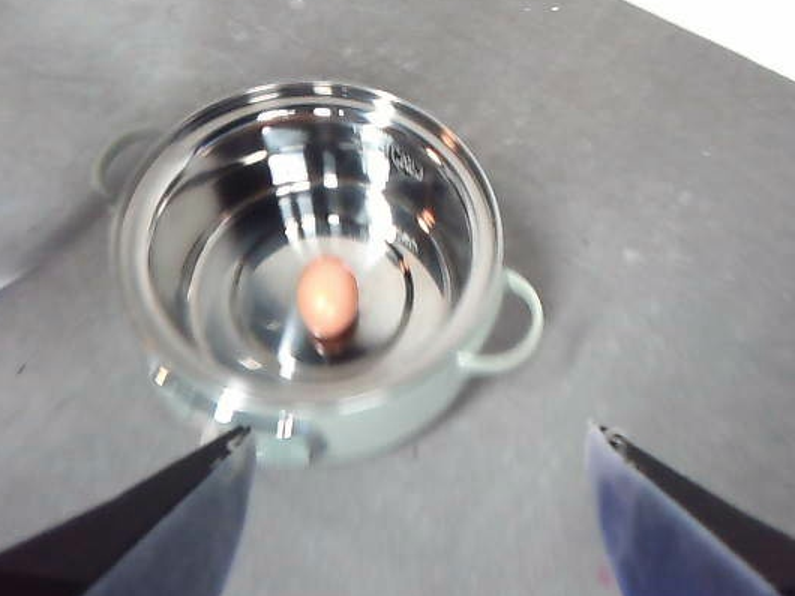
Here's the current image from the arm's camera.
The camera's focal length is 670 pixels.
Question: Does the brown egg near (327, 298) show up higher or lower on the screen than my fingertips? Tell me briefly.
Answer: In the photo, the brown egg near (327, 298) appears higher than the fingertips.

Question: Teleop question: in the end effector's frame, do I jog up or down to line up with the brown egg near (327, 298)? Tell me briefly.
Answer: You'd move down.

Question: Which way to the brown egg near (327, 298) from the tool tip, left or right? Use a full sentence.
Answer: The lateral correction needed for the brown egg near (327, 298) is to the left.

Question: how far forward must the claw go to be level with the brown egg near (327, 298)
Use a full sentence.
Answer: The gripper's remaining advance to be level with the brown egg near (327, 298) is 12.2in.

